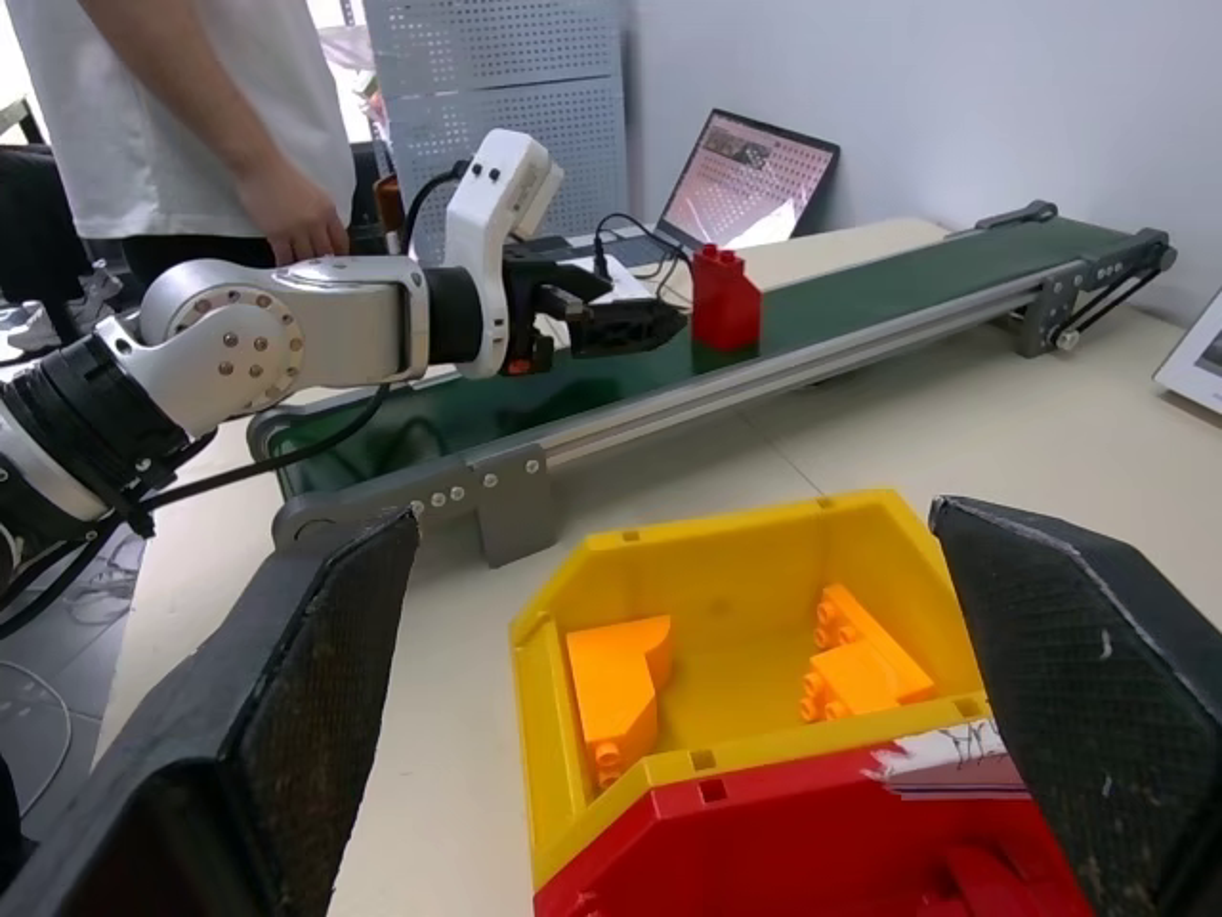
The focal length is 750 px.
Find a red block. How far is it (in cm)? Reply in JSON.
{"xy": [728, 300], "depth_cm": 45.6}
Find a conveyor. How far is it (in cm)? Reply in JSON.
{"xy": [451, 447], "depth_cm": 39.6}
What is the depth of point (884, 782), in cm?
20.8
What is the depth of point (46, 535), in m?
0.30
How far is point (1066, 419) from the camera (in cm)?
52.7
